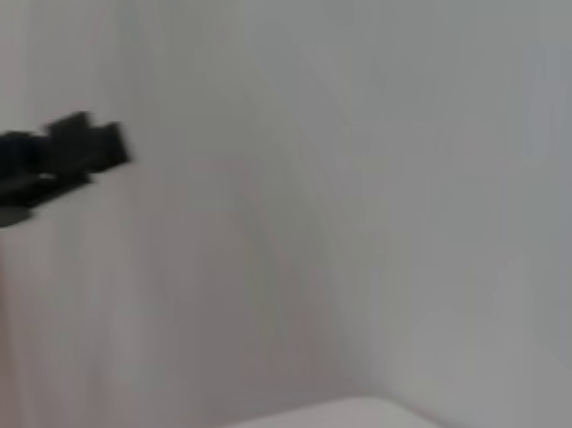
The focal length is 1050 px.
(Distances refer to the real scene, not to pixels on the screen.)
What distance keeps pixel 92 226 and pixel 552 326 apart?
0.81 m

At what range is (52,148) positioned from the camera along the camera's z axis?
0.46m

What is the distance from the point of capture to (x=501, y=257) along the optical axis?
65.9cm

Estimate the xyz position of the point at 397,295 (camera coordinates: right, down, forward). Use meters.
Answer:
(0.081, 0.059, 0.761)

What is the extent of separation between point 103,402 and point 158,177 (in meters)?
0.42

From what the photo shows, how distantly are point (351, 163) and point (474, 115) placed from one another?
0.478 ft

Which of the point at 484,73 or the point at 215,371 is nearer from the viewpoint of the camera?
the point at 484,73

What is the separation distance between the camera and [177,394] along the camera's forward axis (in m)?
1.16

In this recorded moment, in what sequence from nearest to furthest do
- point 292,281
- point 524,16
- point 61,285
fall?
point 524,16, point 292,281, point 61,285

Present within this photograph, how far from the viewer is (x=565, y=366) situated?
0.62 m

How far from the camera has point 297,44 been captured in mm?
837

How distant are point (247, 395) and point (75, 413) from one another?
0.60m

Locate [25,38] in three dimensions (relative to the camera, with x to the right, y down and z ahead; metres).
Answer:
(-0.366, -0.246, 1.473)

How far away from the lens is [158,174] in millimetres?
1117

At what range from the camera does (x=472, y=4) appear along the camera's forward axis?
0.65 meters

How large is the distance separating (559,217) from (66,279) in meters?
0.98

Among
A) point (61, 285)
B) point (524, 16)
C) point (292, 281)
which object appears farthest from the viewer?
point (61, 285)

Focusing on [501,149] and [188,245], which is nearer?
[501,149]

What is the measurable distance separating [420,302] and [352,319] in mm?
93

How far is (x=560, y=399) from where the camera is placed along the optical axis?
0.63 m

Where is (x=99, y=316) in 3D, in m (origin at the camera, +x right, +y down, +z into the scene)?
(-0.244, 0.134, 1.364)

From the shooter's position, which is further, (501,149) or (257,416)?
(257,416)

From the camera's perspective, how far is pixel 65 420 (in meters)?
1.58
